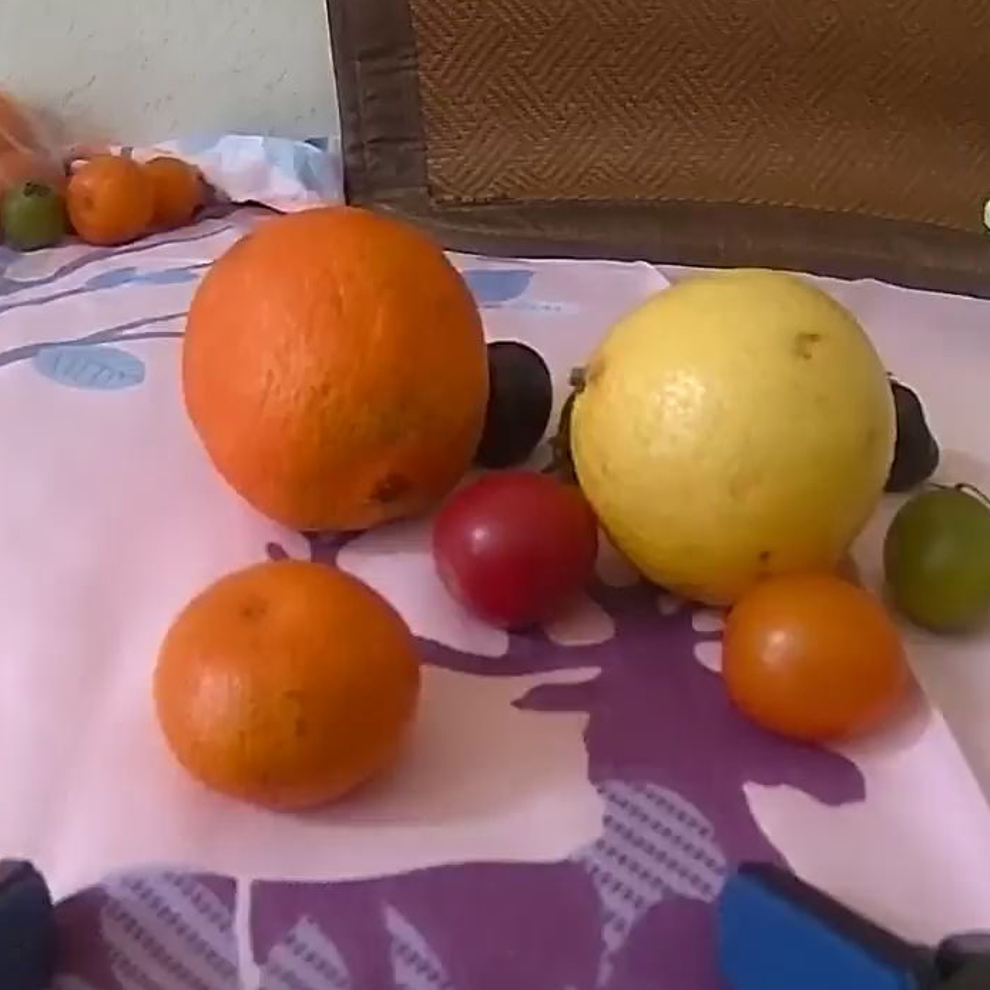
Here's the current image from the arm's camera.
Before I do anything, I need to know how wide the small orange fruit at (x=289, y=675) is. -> About 4.0 cm
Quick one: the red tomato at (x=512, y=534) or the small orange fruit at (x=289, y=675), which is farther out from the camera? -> The red tomato
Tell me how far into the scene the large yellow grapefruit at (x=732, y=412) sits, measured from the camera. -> About 16.9 cm
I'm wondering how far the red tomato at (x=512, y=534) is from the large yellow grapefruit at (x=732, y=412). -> About 4.6 cm
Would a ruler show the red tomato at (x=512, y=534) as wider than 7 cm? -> No
